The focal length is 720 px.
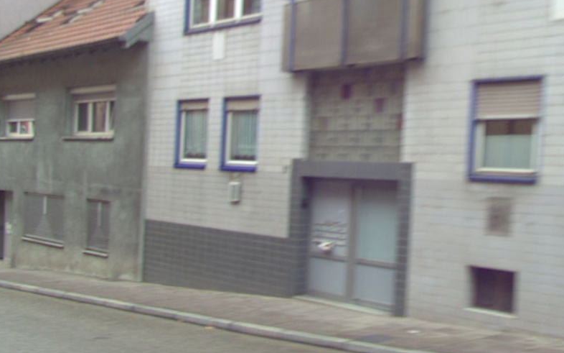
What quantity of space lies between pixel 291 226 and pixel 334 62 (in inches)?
110

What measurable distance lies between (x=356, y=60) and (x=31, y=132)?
12.4 meters

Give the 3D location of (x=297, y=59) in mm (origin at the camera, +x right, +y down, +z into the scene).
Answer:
(286, -1881, 12051)

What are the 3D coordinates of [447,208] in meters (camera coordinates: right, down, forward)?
(2.34, 0.44, 9.87)

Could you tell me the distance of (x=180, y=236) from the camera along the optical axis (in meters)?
14.8

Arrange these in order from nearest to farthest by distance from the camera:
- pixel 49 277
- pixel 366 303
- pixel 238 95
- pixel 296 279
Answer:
pixel 366 303
pixel 296 279
pixel 238 95
pixel 49 277

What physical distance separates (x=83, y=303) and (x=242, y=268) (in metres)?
3.06

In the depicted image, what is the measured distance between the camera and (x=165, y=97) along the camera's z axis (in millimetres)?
15438

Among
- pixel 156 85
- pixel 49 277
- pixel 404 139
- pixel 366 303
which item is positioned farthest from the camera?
pixel 49 277

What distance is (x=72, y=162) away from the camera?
18.3 metres

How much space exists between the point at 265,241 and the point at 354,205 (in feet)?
6.60

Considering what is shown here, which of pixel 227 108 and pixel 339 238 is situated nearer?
pixel 339 238

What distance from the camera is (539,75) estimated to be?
29.1 feet

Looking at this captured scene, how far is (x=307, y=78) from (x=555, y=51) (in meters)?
4.63

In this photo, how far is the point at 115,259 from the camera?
16590 mm

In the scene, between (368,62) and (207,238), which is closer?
(368,62)

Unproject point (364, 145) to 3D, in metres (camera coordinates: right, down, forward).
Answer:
(1.33, -0.47, 11.31)

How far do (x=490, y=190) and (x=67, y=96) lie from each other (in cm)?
1267

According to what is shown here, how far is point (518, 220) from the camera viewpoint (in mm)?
9013

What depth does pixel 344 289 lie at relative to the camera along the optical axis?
38.5ft

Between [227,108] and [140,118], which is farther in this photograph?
[140,118]

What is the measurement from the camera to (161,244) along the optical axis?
604 inches

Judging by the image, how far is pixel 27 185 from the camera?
2020cm
